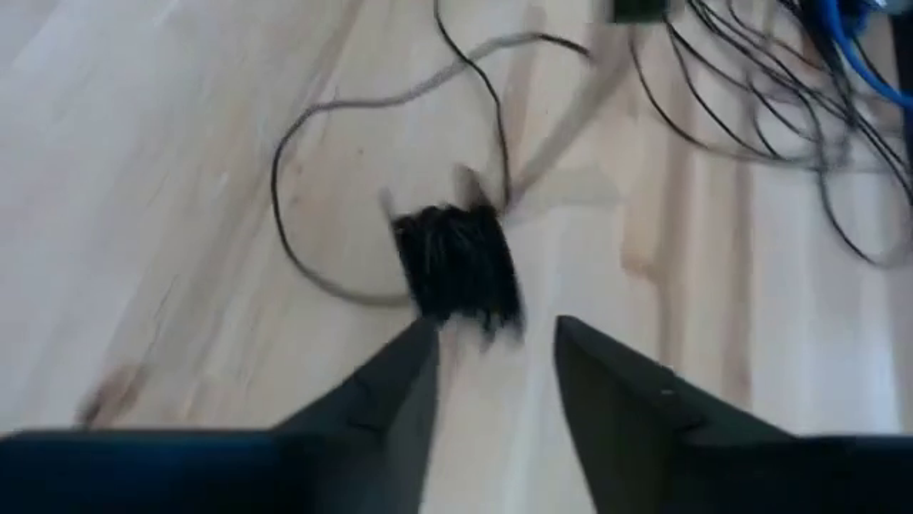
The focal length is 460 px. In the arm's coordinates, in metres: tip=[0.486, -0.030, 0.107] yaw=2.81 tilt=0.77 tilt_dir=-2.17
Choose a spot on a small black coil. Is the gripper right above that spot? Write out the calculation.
Small black coil: at (457, 267)
Where the gripper would land: (417, 381)
Error right in the picture ≈ 0.010 m
Error up in the picture ≈ 0.045 m
Picture right, in the arm's axes = (cos(yaw), sin(yaw)) = (cos(2.81), sin(2.81)) = (-0.946, 0.326)
Picture up, in the arm's axes = (-sin(yaw), cos(yaw)) = (-0.326, -0.946)
Move = error right × picture right + error up × picture up = 0.010 × (-0.946, 0.326) + 0.045 × (-0.326, -0.946) = (-0.024, -0.039) m
Goal = tip + move = (0.486, -0.030) + (-0.024, -0.039) = (0.462, -0.069) m
Distance to move = √((-0.024)² + (-0.039)²) = 0.046 m
Lined up (within 0.02 m)? 0.046 ≥ 0.02, so no
